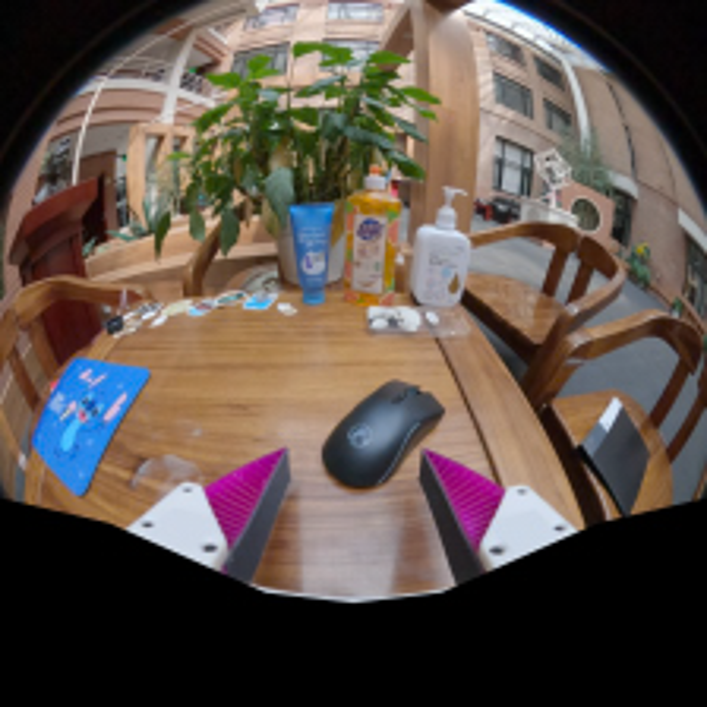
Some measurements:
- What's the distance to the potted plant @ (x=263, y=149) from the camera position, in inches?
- Looks like 24.2 in.
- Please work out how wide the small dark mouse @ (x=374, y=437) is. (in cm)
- Maybe 5.1 cm.
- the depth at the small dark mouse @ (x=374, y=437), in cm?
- Roughly 20.4 cm from the viewpoint.
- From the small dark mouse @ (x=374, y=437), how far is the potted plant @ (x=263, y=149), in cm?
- Roughly 82.6 cm in a straight line.
